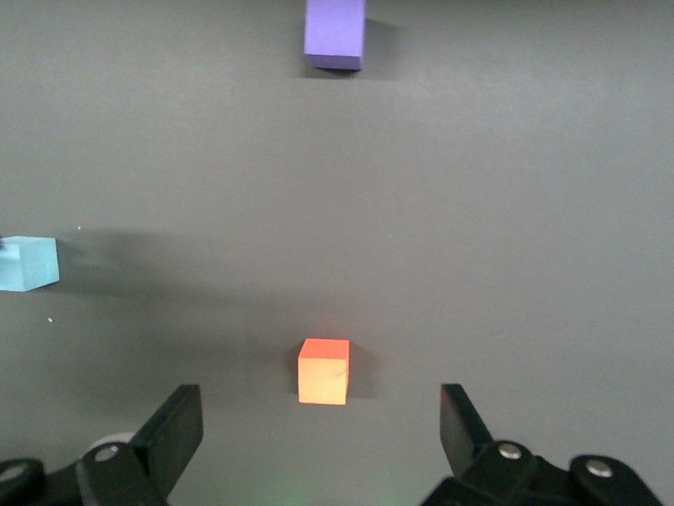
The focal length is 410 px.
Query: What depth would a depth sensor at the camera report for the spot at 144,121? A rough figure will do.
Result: 21 inches
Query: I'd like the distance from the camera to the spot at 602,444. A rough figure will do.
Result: 22 inches
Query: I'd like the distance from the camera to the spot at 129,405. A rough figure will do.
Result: 24 inches
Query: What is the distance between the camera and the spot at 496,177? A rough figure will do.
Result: 20 inches
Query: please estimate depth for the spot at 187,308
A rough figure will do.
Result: 22 inches
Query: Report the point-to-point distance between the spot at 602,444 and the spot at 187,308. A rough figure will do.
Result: 24 inches
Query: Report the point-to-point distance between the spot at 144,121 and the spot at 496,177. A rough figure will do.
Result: 18 inches
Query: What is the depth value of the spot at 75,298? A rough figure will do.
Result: 23 inches
